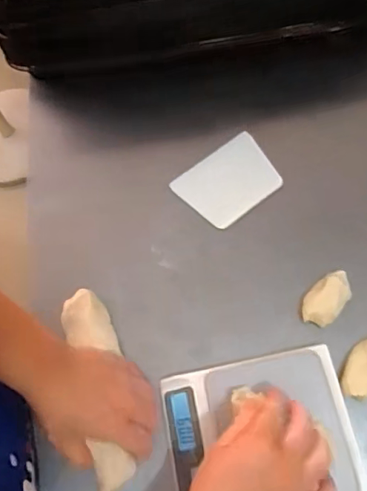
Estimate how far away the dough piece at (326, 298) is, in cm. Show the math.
Edge pixels: (302, 320), (347, 275)
True span: about 7.2 cm
Apparent span = sqrt((347 - 302)^2 + (320 - 275)^2) = 64 px
Focal length: about 490 px
Distance = focal length * true span / apparent span = 490 * 7.2 / 64 = 55.1 cm
